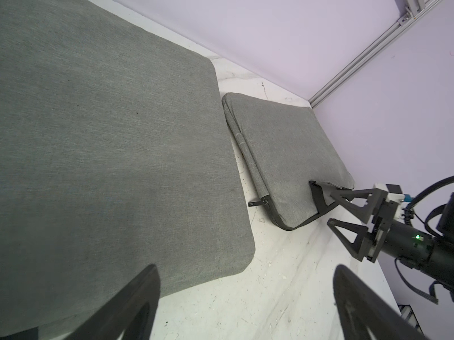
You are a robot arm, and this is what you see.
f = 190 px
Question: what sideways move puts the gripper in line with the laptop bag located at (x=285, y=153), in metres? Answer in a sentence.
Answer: To be in line with the laptop bag located at (x=285, y=153), the fingertips should slide 0.080 m to the right.

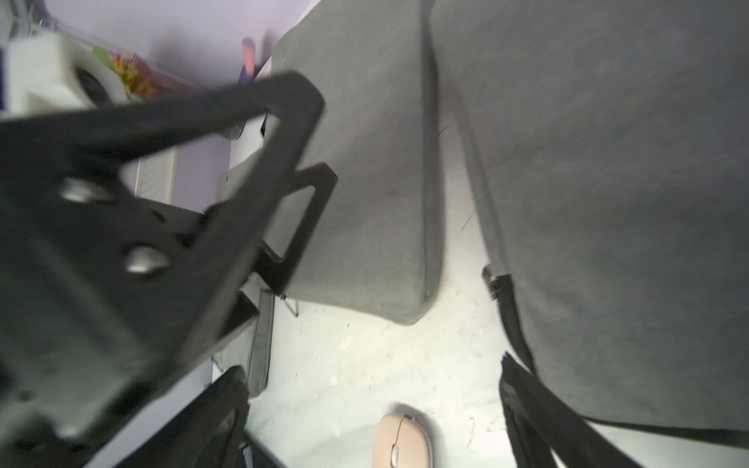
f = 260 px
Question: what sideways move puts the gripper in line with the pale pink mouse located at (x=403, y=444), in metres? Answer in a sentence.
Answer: To be in line with the pale pink mouse located at (x=403, y=444), the fingertips should slide 0.027 m to the right.

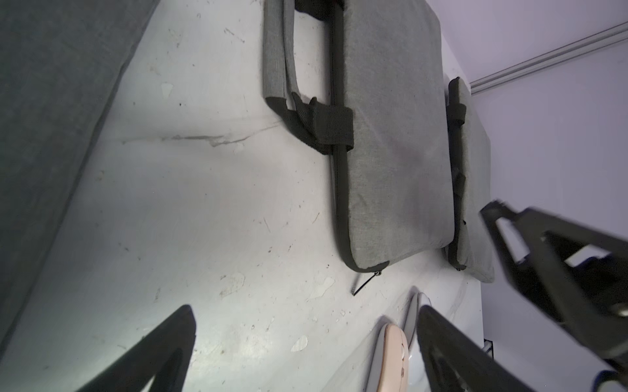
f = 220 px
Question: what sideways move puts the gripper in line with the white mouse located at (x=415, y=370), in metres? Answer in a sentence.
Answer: To be in line with the white mouse located at (x=415, y=370), the fingertips should slide 0.142 m to the right.

